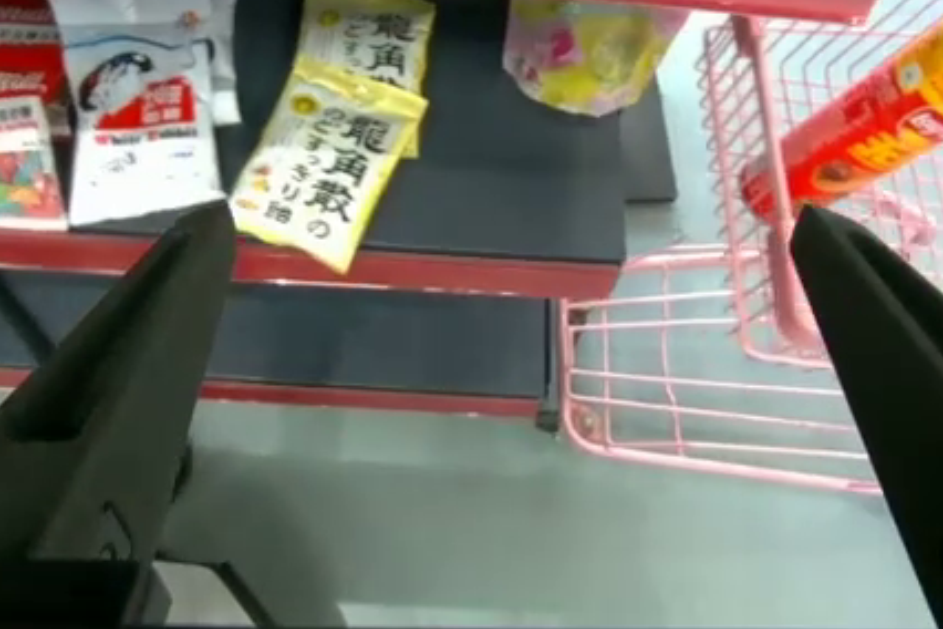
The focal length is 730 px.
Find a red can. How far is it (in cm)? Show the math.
Location: (902, 98)
Opposite edges: (885, 62), (931, 148)
Size in the image = √((931 − 885)² + (148 − 62)²) = 98 px
True size ≈ 6.4 cm
Distance = focal length × true size ÷ size in the image = 730 × 6.4 ÷ 98 = 47.7 cm
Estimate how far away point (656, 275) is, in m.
1.216
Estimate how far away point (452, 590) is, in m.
1.056
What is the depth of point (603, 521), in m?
1.104
